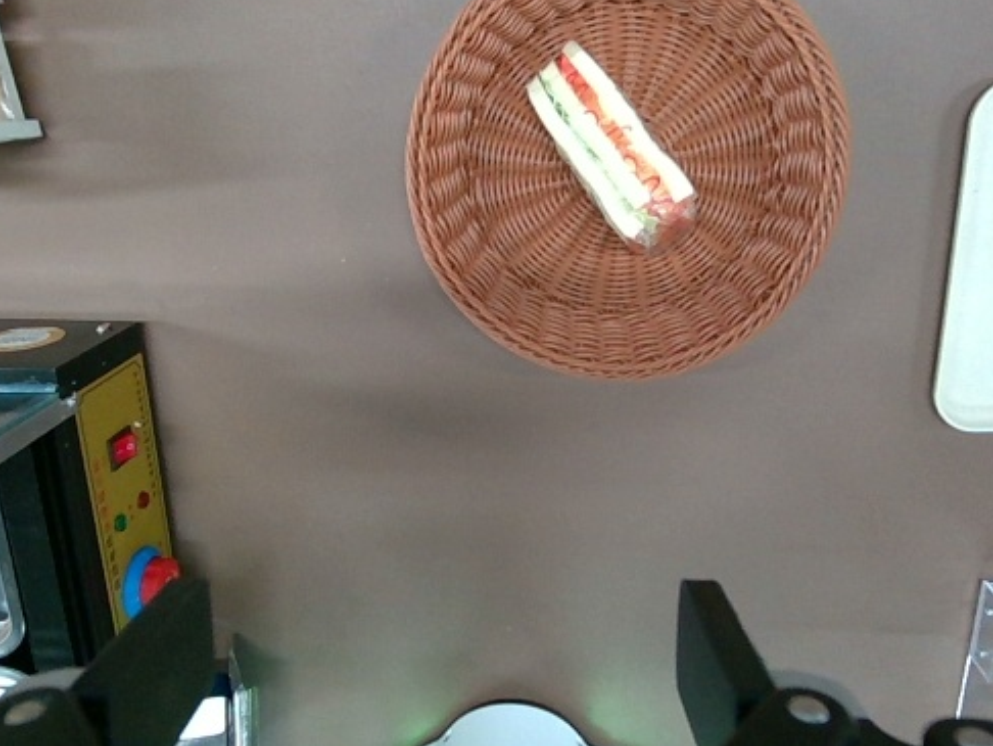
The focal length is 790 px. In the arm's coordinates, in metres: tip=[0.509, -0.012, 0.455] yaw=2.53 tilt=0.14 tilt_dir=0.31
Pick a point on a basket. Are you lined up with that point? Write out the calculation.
Basket: pixel (485, 246)
Where the gripper would land: (540, 245)
Error right in the image ≈ -0.040 m
Error up in the image ≈ 0.000 m
Image right, in the arm's axes = (cos(yaw), sin(yaw)) = (cos(2.53), sin(2.53)) = (-0.819, 0.574)
Image up, in the arm's axes = (-sin(yaw), cos(yaw)) = (-0.574, -0.819)
Move = error right × image right + error up × image up = -0.040 × (-0.819, 0.574) + 0.000 × (-0.574, -0.819) = (0.033, -0.023) m
New position = tip + move = (0.509, -0.012) + (0.033, -0.023) = (0.542, -0.035) m
Length of the move = √(0.033² + (-0.023)²) = 0.040 m
Lined up (within 0.02 m)? 0.040 ≥ 0.02, so no
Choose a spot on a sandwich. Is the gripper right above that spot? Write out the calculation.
Sandwich: pixel (613, 144)
Where the gripper would land: (540, 245)
Error right in the image ≈ 0.048 m
Error up in the image ≈ 0.076 m
Image right, in the arm's axes = (cos(yaw), sin(yaw)) = (cos(2.53), sin(2.53)) = (-0.819, 0.574)
Image up, in the arm's axes = (-sin(yaw), cos(yaw)) = (-0.574, -0.819)
Move = error right × image right + error up × image up = 0.048 × (-0.819, 0.574) + 0.076 × (-0.574, -0.819) = (-0.083, -0.035) m
New position = tip + move = (0.509, -0.012) + (-0.083, -0.035) = (0.426, -0.047) m
Length of the move = √((-0.083)² + (-0.035)²) = 0.090 m
Lined up (within 0.02 m)? 0.090 ≥ 0.02, so no
